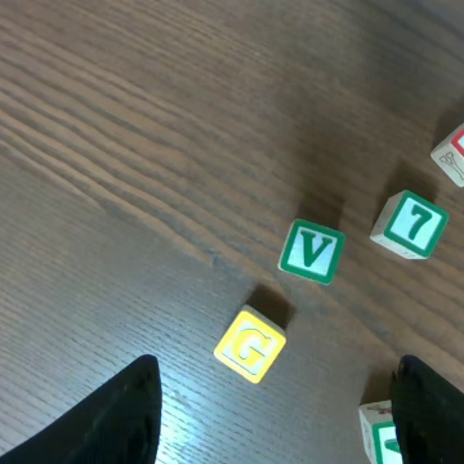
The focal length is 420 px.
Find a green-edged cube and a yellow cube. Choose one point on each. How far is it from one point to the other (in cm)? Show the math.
Green-edged cube: at (413, 221), depth: about 23.5 cm
Yellow cube: at (251, 343), depth: about 22.8 cm
Difference in the image plane: about 11.2 cm
Depth difference = 23.5 - 22.8 = 0.7 cm
Total distance = sqrt(difference in the image plane^2 + depth difference^2) = sqrt(11.2^2 + 0.7^2) = 11.2 cm
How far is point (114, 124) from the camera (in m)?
0.265
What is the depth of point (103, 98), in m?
0.266
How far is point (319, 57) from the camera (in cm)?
27.2
